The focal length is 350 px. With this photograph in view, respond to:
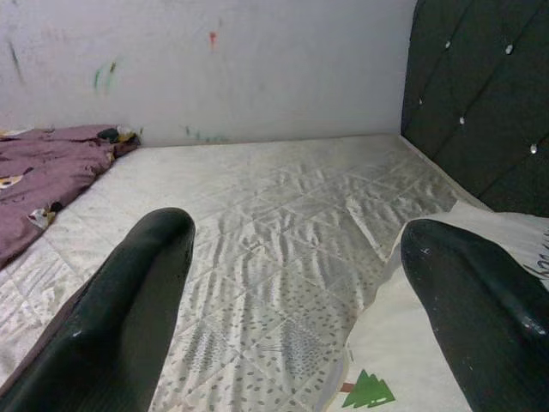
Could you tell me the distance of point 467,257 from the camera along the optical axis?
0.075 m

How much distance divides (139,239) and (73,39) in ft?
4.889

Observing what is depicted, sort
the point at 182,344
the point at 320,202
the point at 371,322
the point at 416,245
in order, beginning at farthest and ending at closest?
the point at 320,202 → the point at 182,344 → the point at 371,322 → the point at 416,245

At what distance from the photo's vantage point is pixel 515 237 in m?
0.467

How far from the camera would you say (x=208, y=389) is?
474mm

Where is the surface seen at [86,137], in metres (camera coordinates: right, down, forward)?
(-0.701, -0.248, 1.285)

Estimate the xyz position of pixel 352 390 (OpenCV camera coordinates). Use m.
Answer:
(0.073, 0.178, 0.335)

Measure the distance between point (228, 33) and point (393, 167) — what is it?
74.1 centimetres

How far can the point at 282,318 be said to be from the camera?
1.903 feet

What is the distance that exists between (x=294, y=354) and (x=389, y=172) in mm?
708

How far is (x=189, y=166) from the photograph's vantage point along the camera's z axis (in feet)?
3.942

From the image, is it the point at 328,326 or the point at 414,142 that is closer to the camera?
the point at 328,326

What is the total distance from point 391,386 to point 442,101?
92.8cm

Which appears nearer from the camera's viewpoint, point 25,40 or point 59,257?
point 59,257

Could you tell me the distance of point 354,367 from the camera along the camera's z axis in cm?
36.0

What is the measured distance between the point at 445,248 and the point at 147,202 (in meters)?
0.983

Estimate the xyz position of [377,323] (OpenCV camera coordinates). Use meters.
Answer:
(0.116, 0.136, 0.402)

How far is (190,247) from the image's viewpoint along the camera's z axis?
0.331 ft

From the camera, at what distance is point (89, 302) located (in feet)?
0.200

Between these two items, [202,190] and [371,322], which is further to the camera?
[202,190]

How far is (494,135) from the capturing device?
0.800m

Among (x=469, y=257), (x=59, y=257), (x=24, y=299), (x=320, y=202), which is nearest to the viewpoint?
(x=469, y=257)

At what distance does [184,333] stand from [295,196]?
50.7cm
